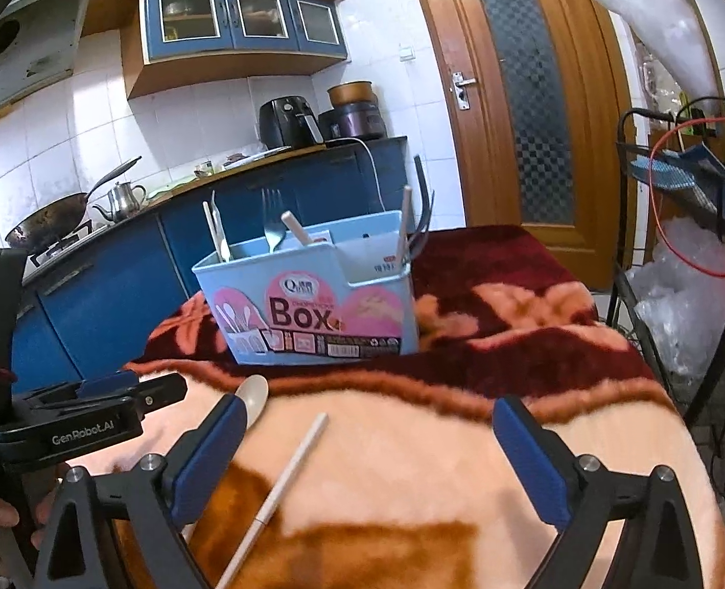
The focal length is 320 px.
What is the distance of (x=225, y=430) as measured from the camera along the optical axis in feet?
0.30

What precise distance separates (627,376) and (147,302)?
0.91 meters

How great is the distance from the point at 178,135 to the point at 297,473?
1.42 metres

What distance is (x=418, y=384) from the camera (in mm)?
218

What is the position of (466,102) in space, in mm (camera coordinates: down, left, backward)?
(-841, -444, -1129)

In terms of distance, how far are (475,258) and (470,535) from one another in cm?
33.9

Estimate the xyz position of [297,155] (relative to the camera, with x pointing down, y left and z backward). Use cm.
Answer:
(-46.5, 21.7, -96.1)

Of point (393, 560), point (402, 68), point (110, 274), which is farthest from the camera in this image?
point (402, 68)

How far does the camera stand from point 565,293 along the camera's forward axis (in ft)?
0.90

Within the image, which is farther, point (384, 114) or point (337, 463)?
point (384, 114)

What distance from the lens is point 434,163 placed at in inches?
57.57

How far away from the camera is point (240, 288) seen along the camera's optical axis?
250 mm

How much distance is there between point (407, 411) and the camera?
19.8 cm

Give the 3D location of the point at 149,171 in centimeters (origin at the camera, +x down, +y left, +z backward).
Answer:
(-51.3, 87.0, -99.8)

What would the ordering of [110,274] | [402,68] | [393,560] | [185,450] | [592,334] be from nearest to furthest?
1. [185,450]
2. [393,560]
3. [592,334]
4. [110,274]
5. [402,68]

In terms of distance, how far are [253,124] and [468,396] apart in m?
1.60

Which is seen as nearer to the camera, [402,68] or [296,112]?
[296,112]

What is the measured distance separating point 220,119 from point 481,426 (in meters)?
1.56

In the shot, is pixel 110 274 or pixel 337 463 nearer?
pixel 337 463

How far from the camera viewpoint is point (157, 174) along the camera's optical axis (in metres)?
1.03

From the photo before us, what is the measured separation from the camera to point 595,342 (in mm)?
199

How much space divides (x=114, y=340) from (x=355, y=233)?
0.72m

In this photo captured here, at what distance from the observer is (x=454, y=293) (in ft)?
1.06
